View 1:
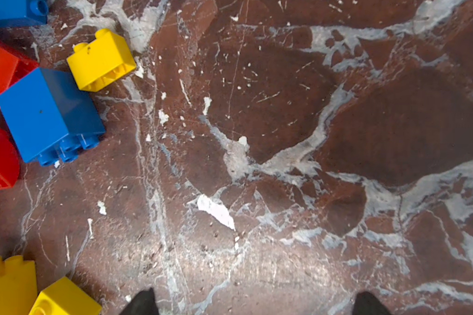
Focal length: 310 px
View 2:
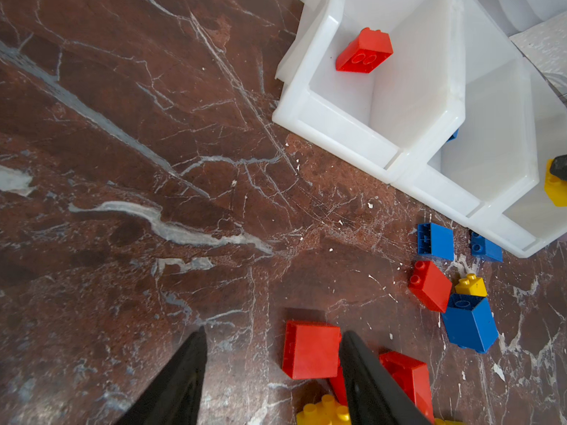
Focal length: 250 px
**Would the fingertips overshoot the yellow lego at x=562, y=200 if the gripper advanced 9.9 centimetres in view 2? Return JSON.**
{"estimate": false}

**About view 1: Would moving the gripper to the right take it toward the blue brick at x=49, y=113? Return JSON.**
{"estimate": false}

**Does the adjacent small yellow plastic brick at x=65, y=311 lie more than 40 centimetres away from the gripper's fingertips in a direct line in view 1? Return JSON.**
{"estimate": false}

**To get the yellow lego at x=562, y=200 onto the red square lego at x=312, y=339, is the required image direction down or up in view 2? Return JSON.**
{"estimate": "down"}

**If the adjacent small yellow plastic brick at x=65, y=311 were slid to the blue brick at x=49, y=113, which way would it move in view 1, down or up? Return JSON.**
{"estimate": "up"}

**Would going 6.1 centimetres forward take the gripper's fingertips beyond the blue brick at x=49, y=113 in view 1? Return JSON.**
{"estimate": false}

